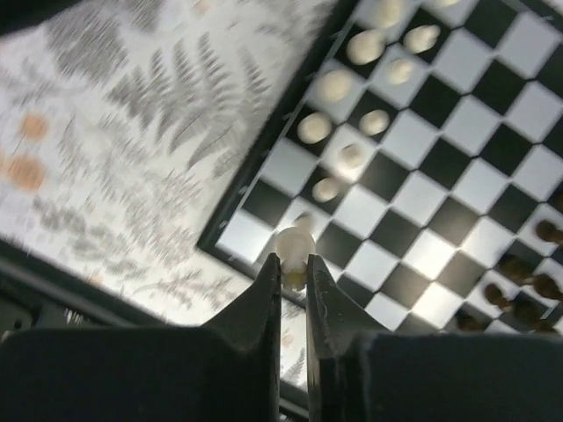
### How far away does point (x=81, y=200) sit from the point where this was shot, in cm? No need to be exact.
Approx. 32 centimeters

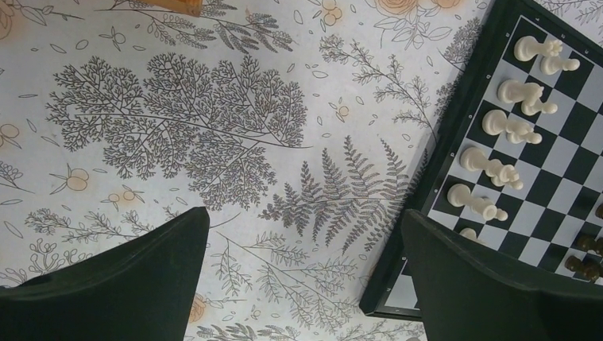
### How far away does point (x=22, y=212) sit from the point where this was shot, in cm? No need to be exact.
Approx. 21 centimeters

